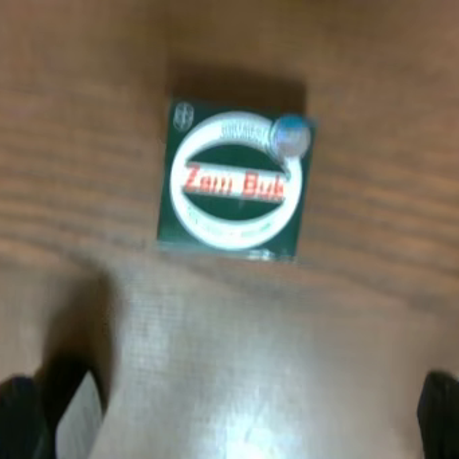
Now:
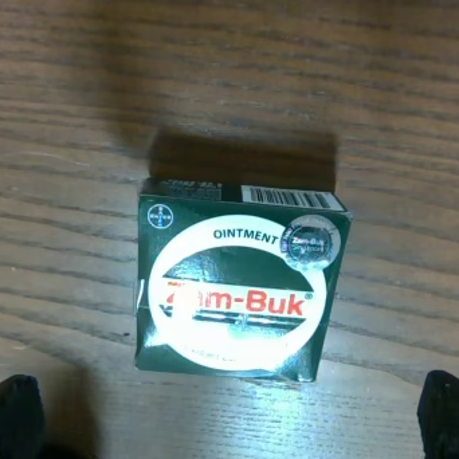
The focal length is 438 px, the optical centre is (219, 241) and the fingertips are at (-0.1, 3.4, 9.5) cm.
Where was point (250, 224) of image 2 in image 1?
[247, 119]
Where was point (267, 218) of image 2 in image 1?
[260, 114]
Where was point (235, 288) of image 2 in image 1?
[236, 170]
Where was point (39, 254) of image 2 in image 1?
[81, 171]
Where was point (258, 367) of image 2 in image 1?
[251, 240]
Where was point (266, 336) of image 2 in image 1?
[258, 213]
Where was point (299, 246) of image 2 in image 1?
[282, 137]
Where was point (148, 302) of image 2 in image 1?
[170, 184]
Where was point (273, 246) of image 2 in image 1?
[263, 137]
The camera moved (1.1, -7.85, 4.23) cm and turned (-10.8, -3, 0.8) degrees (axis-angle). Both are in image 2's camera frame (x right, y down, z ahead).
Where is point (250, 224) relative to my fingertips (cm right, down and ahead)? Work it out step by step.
Same point in image 1: (247, 119)
Lens distortion: small
With the camera's turn undone = (247, 119) rotated by (10.8, 3, -0.8) degrees = (271, 22)
Disparity in y = 22 − 224 = -202 px
Pixels from centre = 22 − 241 = -219 px
Depth = (focal length × move down − pixels from centre × move ahead) / disparity = (438 × (-7.85) − (-219) × 4.23) / (-202) = (-3438.3 − (-926.37)) / (-202) = -2511.93 / (-202) = 12.4 cm
Right of the camera = (x − centre x) × depth / focal length = (250 − 219) × 12.4 / 438 = 0.9 cm
Down from the camera = (y − centre y) × depth / focal length = (224 − 241) × 12.4 / 438 = -0.5 cm
From the fingertips = (right, down, depth) − fingertips = (0.9, -0.5, 12.4) − (-0.1, 3.4, 9.5) = (1.0, -3.9, 2.9) cm
If I closed now, would that point be between the fingertips? no
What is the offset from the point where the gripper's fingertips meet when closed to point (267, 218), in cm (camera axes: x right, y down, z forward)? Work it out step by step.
Same point in image 1: (260, 114)
Lens distortion: small
With the camera's turn undone = (260, 114) rotated by (10.8, 3, -0.8) degrees = (285, 16)
Disparity in y = 16 − 218 = -202 px
Pixels from centre = 16 − 241 = -225 px
Depth = (focal length × move down − pixels from centre × move ahead) / disparity = (438 × (-7.85) − (-225) × 4.23) / (-202) = (-3438.3 − (-951.75)) / (-202) = -2486.55 / (-202) = 12.3 cm
Right of the camera = (x − centre x) × depth / focal length = (267 − 219) × 12.3 / 438 = 1.3 cm
Down from the camera = (y − centre y) × depth / focal length = (218 − 241) × 12.3 / 438 = -0.6 cm
From the fingertips = (right, down, depth) − fingertips = (1.3, -0.6, 12.3) − (-0.1, 3.4, 9.5) = (1.4, -4.0, 2.8) cm
If I closed now, would that point be between the fingertips? no
